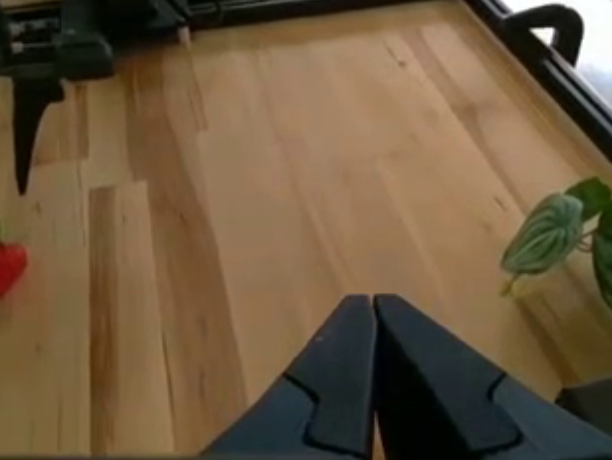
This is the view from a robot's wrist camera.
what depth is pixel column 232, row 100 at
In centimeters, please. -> The depth is 57.6 centimeters.
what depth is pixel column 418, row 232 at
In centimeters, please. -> The depth is 45.9 centimeters.
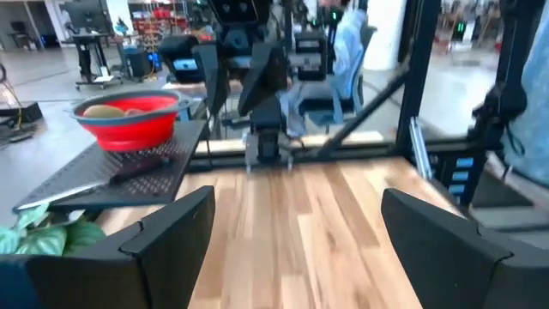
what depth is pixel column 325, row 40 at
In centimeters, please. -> The depth is 27.9 centimeters.
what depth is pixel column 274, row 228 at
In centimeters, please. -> The depth is 52.3 centimeters.
